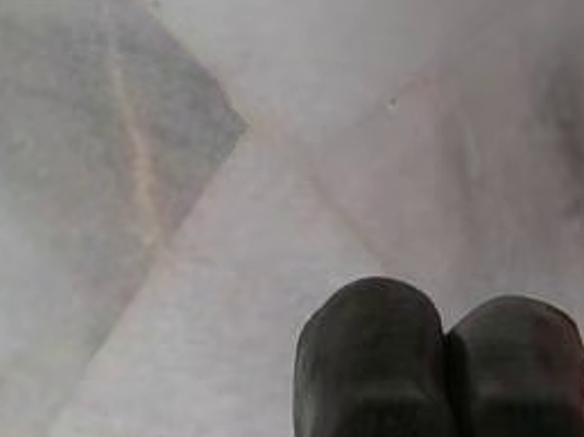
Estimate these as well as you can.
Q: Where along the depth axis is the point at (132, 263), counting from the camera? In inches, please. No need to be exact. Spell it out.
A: Twenty-seven inches.
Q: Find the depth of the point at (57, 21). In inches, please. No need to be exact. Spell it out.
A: Twenty-eight inches.
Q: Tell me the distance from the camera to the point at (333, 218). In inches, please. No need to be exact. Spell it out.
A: Twenty-six inches.
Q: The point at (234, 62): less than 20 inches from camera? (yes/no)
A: No.
